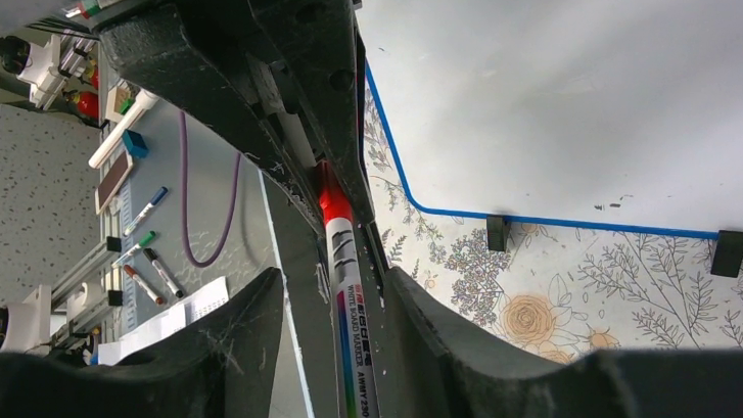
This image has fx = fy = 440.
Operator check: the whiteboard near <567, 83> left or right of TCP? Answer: right
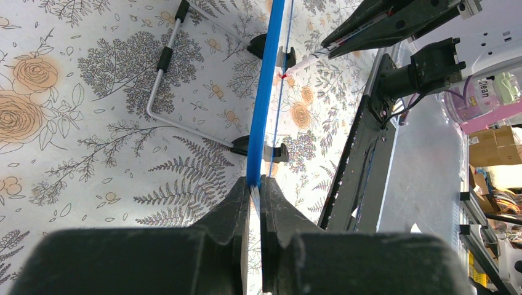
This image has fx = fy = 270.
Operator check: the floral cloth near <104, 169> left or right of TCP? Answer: left
